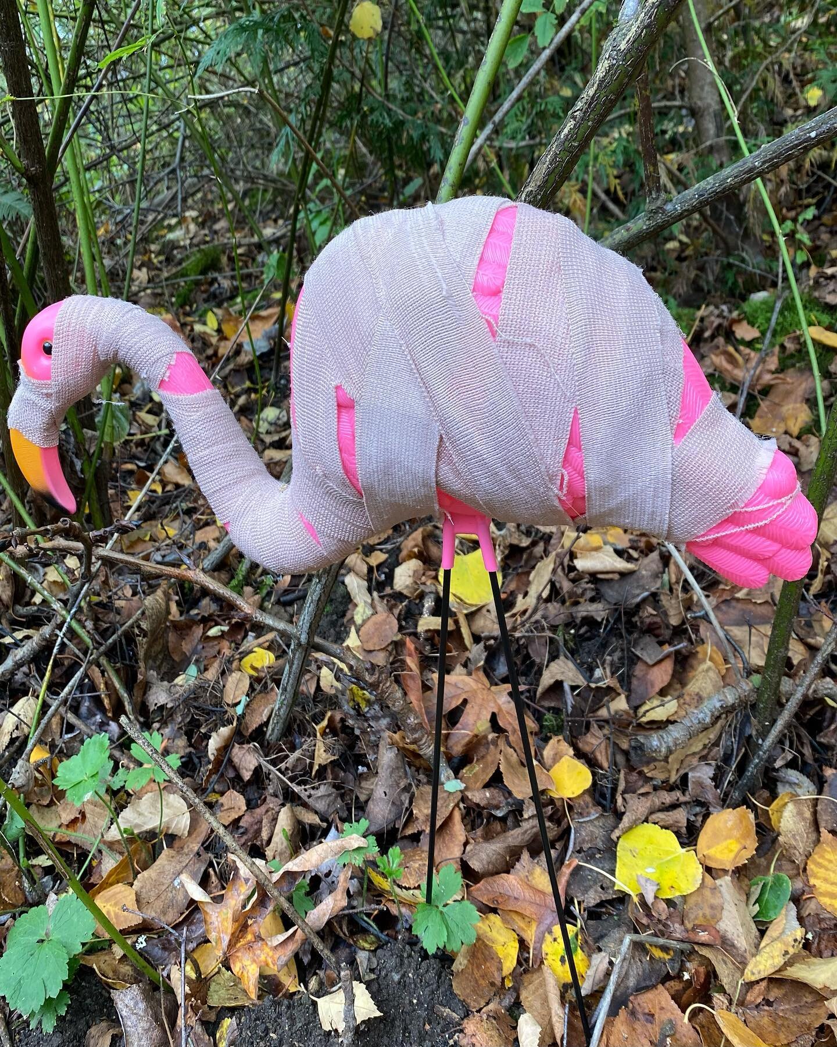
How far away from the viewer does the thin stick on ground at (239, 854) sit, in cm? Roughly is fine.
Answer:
83 centimeters.
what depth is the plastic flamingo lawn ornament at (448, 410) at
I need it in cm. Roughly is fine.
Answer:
62 centimeters.
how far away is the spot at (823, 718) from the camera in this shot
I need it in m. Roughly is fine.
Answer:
0.99 meters.
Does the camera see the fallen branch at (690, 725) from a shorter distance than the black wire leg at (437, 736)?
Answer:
No.
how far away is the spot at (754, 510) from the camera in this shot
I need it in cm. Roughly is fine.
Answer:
65 centimeters.
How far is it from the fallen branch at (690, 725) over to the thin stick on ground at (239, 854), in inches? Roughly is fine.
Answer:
18 inches.
